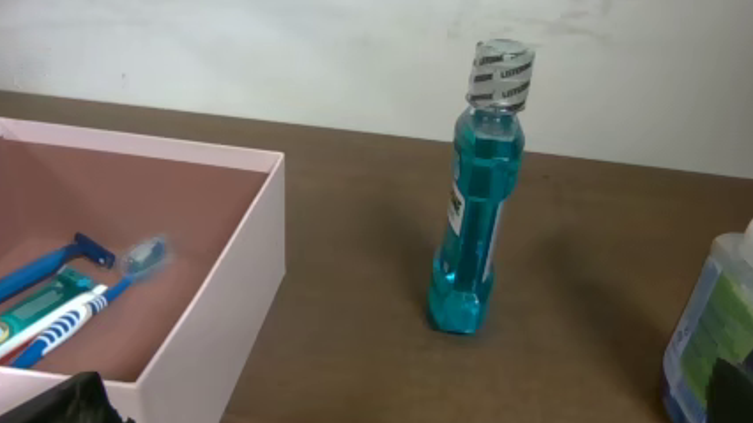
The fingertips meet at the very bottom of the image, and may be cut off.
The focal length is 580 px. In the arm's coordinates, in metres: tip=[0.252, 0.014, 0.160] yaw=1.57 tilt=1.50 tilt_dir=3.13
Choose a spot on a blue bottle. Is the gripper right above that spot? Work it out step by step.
Blue bottle: at (486, 131)
Where the gripper would land: below the image
Error right in the image ≈ 0.055 m
Error up in the image ≈ 0.212 m
Image right, in the arm's axes = (cos(yaw), sin(yaw)) = (cos(1.57), sin(1.57)) = (0.001, 1.000)
Image up, in the arm's axes = (-sin(yaw), cos(yaw)) = (-1.000, 0.001)
Move = error right · image right + error up · image up = 0.055 · (0.001, 1.000) + 0.212 · (-1.000, 0.001) = (-0.212, 0.055) m
Target = tip + move = (0.252, 0.014) + (-0.212, 0.055) = (0.040, 0.069) m
Distance to move = √((-0.212)² + 0.055²) = 0.219 m
Lined up (within 0.02 m)? 0.219 ≥ 0.02, so no
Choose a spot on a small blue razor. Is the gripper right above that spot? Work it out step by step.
Small blue razor: at (85, 248)
Where the gripper would land: below the image
Error right in the image ≈ -0.193 m
Error up in the image ≈ 0.256 m
Image right, in the arm's axes = (cos(yaw), sin(yaw)) = (cos(1.57), sin(1.57)) = (0.001, 1.000)
Image up, in the arm's axes = (-sin(yaw), cos(yaw)) = (-1.000, 0.001)
Move = error right · image right + error up · image up = -0.193 · (0.001, 1.000) + 0.256 · (-1.000, 0.001) = (-0.256, -0.193) m
Target = tip + move = (0.252, 0.014) + (-0.256, -0.193) = (-0.004, -0.179) m
Distance to move = √((-0.256)² + (-0.193)²) = 0.321 m
Lined up (within 0.02 m)? 0.321 ≥ 0.02, so no
